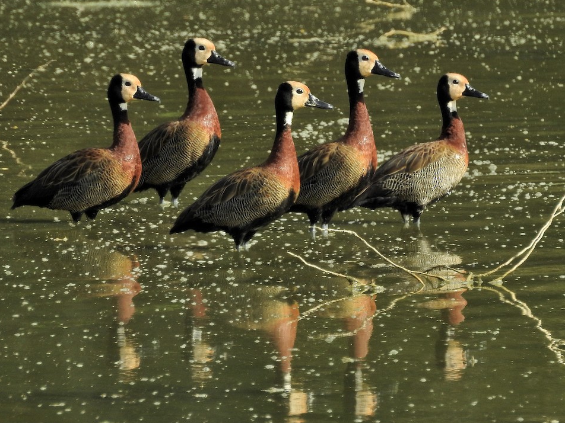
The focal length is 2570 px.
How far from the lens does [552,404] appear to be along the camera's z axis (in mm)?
12008

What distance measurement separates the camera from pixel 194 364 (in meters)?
13.4

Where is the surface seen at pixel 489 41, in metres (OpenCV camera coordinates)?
(2.92, -2.40, 36.30)

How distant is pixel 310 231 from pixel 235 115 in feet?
28.0

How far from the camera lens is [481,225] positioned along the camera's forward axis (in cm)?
1894

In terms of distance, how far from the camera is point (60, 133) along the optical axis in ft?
86.1

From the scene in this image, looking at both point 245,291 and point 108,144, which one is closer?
point 245,291

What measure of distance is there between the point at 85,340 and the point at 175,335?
1.67 feet

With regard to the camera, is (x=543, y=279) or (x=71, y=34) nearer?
(x=543, y=279)

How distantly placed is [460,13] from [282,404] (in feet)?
100

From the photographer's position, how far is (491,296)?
15.5 m

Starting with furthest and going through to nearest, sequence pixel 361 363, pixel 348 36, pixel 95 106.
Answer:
1. pixel 348 36
2. pixel 95 106
3. pixel 361 363

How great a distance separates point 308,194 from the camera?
1862 centimetres

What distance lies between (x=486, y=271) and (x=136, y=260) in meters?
2.71

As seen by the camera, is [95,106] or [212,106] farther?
[95,106]

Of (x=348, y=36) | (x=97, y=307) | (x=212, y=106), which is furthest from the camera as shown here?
(x=348, y=36)

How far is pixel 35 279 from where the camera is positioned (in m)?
17.0

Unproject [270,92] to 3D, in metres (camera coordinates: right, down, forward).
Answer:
(-0.14, -1.41, 30.28)

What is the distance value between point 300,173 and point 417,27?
2168cm

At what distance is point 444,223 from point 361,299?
380 centimetres

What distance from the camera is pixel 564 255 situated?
17045 millimetres

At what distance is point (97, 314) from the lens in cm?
1533

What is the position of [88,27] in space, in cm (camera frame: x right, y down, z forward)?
(-312, -296, 4139)
